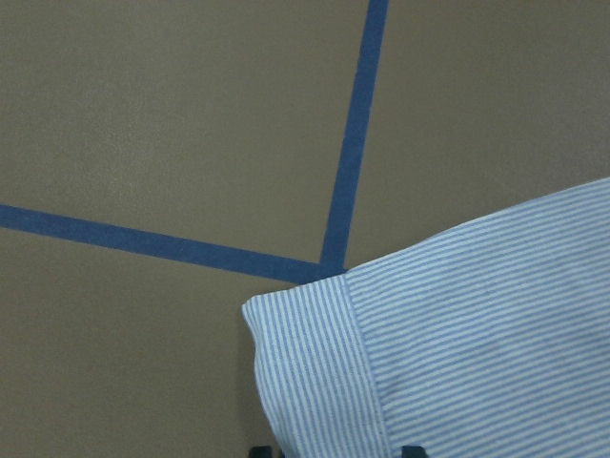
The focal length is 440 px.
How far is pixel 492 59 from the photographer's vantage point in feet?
0.708

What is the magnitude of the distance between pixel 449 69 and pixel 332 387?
15.7 centimetres

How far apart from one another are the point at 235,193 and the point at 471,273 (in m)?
0.103

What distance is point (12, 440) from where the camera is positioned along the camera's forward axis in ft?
0.530

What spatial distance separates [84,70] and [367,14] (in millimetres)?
144

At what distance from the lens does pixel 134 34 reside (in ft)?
0.735

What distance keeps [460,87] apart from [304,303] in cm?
12.8

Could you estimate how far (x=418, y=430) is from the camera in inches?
6.10

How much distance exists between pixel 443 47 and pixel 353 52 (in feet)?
0.147

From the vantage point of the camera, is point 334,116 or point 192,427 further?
point 334,116

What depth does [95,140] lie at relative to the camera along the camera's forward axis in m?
0.204

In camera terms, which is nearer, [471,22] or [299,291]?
[299,291]

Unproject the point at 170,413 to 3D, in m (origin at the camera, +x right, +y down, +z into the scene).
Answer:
(-0.050, 0.067, 0.164)

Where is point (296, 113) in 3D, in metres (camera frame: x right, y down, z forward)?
(-0.004, -0.055, 0.207)

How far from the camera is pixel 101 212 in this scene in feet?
0.629

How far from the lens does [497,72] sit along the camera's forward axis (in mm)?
213

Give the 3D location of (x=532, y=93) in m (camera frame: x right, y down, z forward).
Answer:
(0.107, -0.065, 0.209)

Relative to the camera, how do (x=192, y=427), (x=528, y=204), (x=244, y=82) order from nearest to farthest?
(x=192, y=427) < (x=528, y=204) < (x=244, y=82)

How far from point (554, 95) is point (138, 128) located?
19.5 cm

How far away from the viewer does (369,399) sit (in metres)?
0.158

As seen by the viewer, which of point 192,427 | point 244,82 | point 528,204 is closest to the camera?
point 192,427

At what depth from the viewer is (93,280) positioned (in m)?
0.182

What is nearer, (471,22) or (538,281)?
(538,281)
